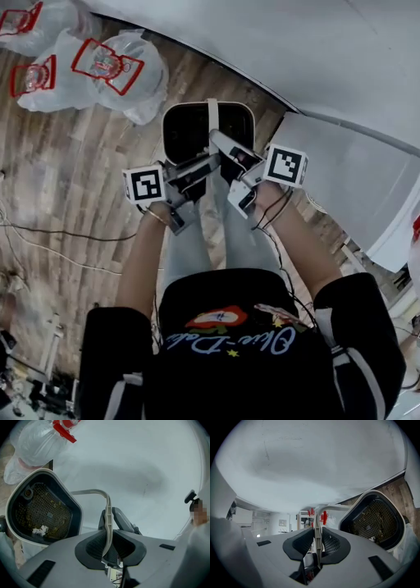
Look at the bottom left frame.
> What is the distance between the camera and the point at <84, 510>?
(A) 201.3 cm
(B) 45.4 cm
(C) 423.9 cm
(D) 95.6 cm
(B)
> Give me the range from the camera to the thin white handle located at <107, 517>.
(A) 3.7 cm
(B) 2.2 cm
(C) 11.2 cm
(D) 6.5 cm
(C)
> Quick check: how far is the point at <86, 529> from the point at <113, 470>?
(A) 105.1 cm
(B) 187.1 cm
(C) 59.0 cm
(C)
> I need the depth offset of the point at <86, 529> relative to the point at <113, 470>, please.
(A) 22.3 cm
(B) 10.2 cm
(A)
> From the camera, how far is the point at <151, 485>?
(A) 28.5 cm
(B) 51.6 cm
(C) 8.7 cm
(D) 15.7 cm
(A)
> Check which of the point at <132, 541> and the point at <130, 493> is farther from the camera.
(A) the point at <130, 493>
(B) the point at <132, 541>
(A)
